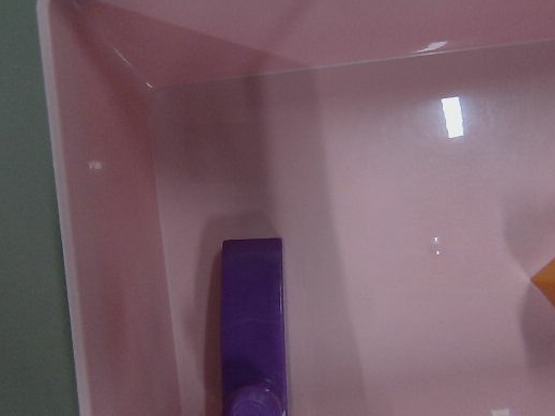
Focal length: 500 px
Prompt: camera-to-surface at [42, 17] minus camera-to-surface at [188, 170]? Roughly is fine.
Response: -4 inches.

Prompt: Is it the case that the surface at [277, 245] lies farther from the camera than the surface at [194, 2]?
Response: Yes.

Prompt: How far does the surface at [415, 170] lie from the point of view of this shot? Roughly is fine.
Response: 11 inches.

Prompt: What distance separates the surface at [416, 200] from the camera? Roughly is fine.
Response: 11 inches.

